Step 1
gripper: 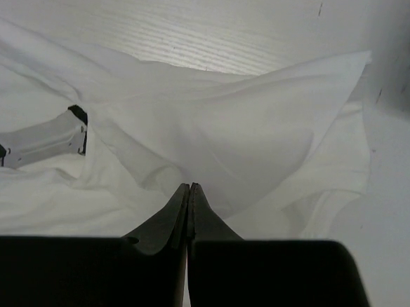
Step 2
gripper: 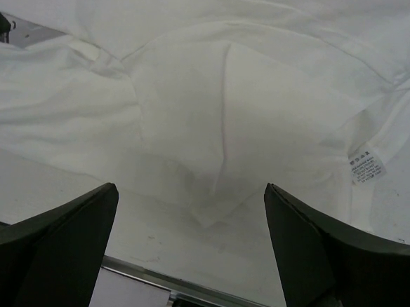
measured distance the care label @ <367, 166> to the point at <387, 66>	84 millimeters.
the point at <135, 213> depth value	290 millimeters.
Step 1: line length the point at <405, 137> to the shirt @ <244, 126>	165 millimeters.
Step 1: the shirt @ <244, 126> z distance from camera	279 millimeters.
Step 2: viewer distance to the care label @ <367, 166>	242 millimeters.
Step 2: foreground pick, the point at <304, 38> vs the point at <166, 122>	The point at <304, 38>.
